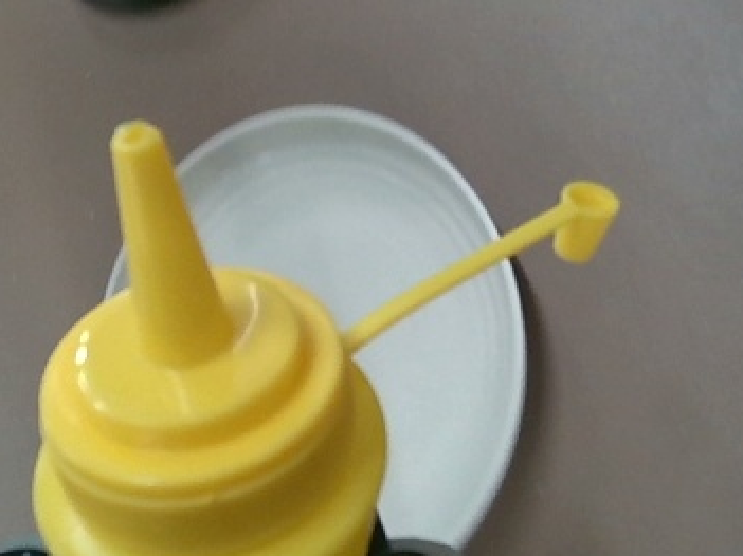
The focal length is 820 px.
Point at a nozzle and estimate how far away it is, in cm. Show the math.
Pixel: (185, 328)
Opposite edges: (113, 137), (197, 363)
Size in the image = sqrt((197 - 113)**2 + (363 - 137)**2) = 241 px
True size ~ 2.8 cm
Distance = focal length * true size / size in the image = 820 * 2.8 / 241 = 9.5 cm
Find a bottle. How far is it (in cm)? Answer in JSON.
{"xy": [208, 476], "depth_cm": 8.8}
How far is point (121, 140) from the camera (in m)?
0.089
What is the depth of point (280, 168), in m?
0.354
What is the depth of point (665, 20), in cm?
29.3
